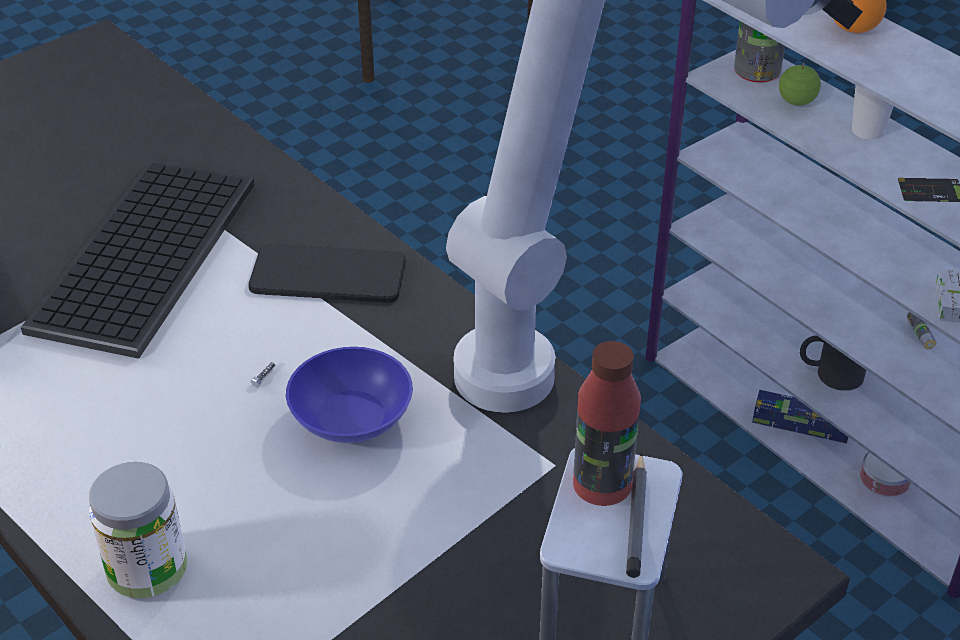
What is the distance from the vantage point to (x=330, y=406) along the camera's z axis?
1.415 metres

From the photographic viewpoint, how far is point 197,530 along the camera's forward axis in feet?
4.282

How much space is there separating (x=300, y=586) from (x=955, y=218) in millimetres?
1178

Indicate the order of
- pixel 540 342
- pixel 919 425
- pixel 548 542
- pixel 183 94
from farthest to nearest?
pixel 919 425, pixel 183 94, pixel 540 342, pixel 548 542

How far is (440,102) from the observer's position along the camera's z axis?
333.3 cm

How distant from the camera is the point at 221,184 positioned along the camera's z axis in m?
1.662

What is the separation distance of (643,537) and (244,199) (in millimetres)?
729

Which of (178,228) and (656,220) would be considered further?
(656,220)

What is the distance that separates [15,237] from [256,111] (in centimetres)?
173.3

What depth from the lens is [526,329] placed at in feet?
4.514

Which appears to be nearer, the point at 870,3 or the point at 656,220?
the point at 870,3

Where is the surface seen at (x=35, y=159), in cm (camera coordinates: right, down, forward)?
(-52.3, -18.9, 172.4)

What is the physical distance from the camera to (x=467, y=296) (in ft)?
5.058

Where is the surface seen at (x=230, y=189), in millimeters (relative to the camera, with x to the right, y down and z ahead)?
(-281, -147, 1652)

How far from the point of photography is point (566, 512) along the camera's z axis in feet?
3.764

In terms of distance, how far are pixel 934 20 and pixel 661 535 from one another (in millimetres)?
2807

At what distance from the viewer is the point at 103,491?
47.23 inches
